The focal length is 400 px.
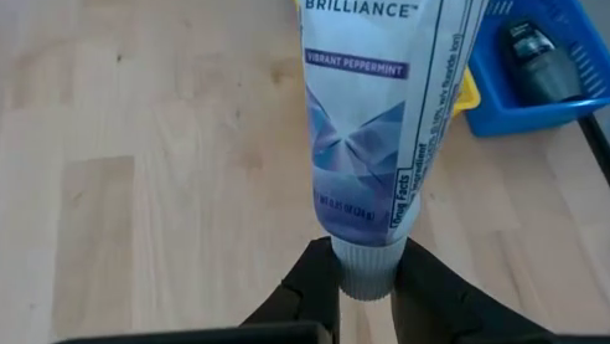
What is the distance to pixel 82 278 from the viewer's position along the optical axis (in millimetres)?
263

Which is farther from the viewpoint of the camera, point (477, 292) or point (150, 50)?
point (150, 50)

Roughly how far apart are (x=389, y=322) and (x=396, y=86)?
236 millimetres

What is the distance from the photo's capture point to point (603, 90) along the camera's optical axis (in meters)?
0.30

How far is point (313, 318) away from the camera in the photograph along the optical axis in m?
0.06

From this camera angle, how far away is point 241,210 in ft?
0.95

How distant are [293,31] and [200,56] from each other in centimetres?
8.5

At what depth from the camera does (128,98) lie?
32.3 centimetres

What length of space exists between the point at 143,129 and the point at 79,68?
0.260ft

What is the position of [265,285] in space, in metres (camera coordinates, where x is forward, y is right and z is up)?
(0.267, -0.026, -0.075)

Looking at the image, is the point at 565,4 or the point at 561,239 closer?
the point at 561,239

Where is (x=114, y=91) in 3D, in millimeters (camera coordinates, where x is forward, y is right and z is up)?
(325, -149, 63)

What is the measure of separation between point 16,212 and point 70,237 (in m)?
0.04

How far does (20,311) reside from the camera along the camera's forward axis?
25.3 centimetres

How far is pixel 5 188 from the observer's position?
286mm

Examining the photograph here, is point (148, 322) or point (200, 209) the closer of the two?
point (148, 322)

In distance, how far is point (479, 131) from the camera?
12.39 inches

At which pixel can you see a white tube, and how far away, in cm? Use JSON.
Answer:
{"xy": [377, 99], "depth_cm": 5.9}
